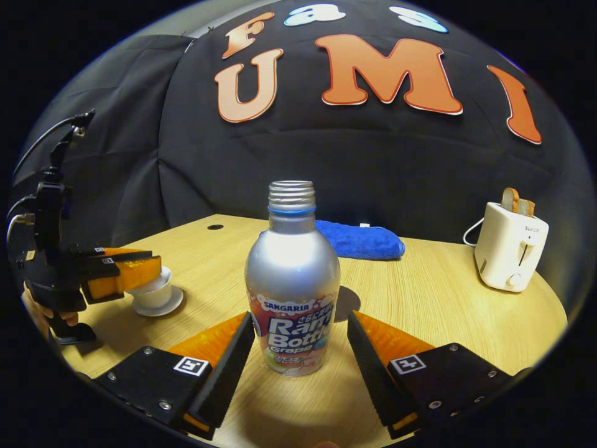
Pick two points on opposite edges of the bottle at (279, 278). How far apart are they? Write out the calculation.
Physical span ~ 5.2 cm
Opposite edges: (245, 278), (339, 278)
Apparent span = 339 - 245 = 94 px
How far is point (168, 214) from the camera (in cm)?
78.0
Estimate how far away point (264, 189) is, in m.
0.572
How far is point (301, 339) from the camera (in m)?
0.108
